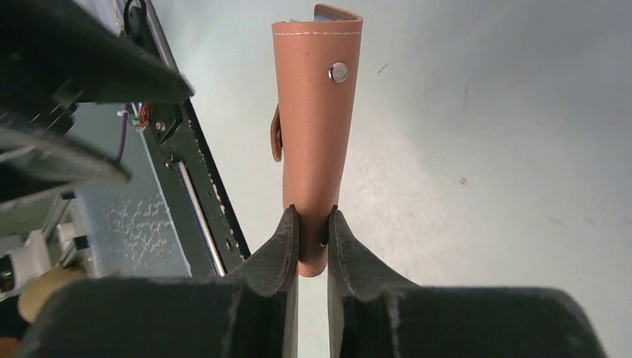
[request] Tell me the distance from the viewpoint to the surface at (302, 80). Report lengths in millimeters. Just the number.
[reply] 109
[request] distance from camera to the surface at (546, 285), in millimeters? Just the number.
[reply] 199
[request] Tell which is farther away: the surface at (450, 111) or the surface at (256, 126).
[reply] surface at (256, 126)
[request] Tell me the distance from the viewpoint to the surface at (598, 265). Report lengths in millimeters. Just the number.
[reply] 183
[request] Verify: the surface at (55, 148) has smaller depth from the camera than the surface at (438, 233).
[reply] yep
